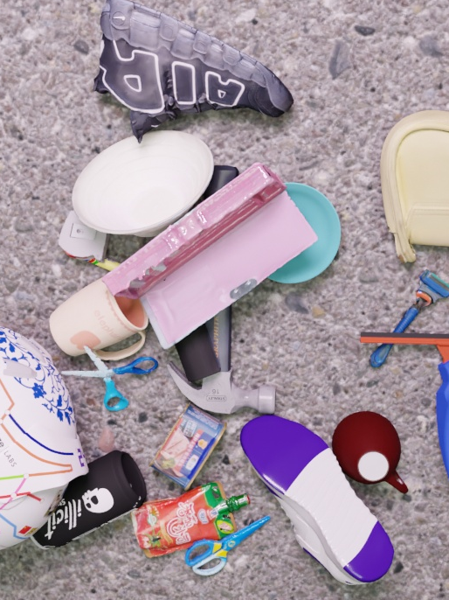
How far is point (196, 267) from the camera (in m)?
0.88
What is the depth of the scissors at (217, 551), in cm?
105.8
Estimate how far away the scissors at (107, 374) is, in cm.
101.6
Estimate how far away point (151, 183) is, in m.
0.94
